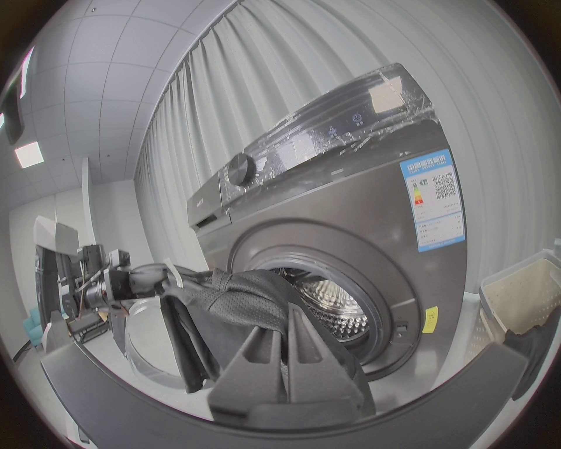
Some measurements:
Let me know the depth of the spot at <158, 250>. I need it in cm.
251.2
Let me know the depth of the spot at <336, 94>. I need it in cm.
15.9
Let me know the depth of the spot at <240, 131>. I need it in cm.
88.0
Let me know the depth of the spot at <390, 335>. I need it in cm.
19.1
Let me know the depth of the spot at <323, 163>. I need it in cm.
18.8
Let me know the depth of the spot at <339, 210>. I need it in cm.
19.7
